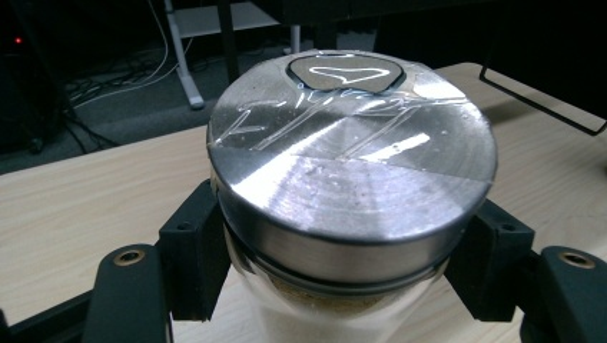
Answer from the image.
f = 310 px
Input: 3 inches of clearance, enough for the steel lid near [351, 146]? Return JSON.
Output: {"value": true}
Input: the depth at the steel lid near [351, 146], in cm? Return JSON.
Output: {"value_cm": 6.5}
